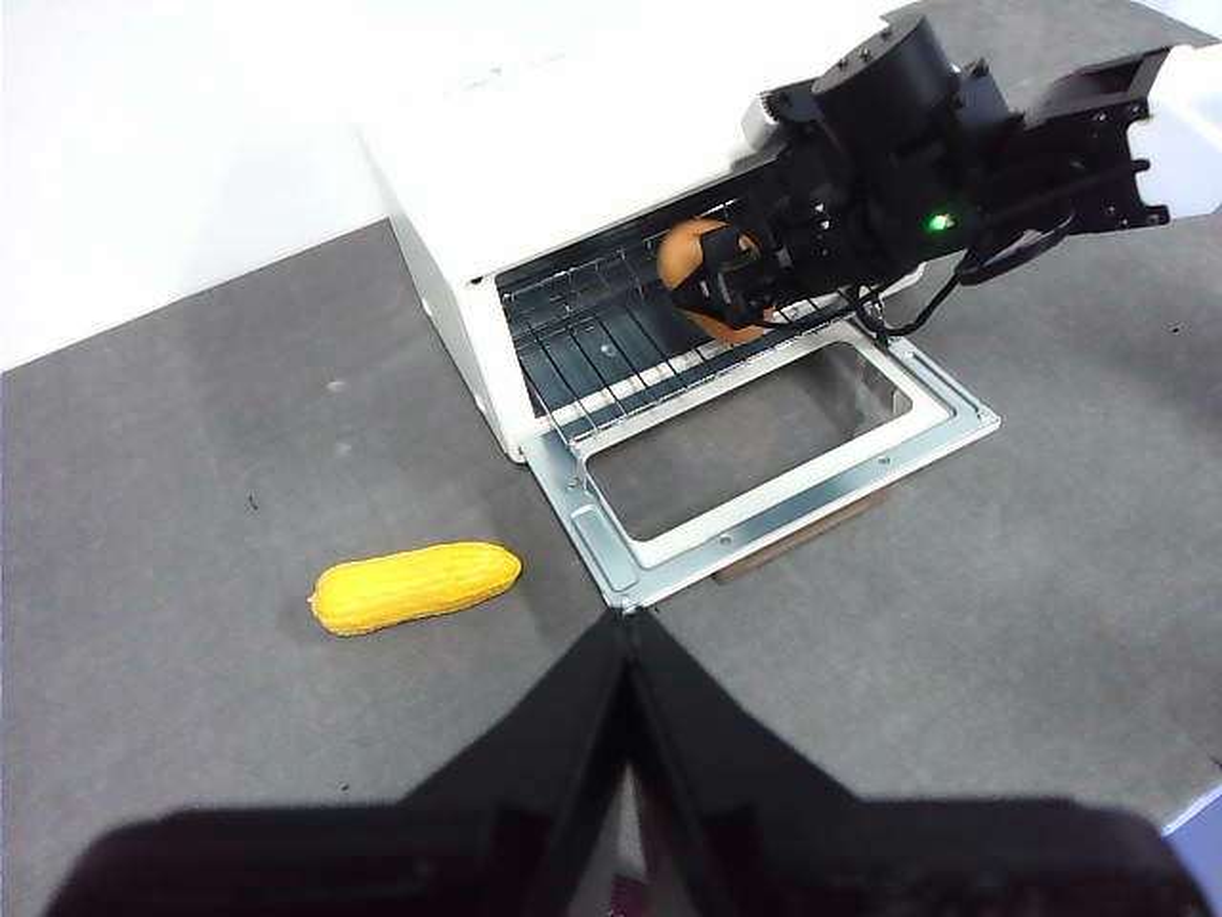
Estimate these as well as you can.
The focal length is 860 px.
| object width the yellow corn cob | 4.3 centimeters |
| approx. length of the yellow corn cob | 13.5 centimeters |
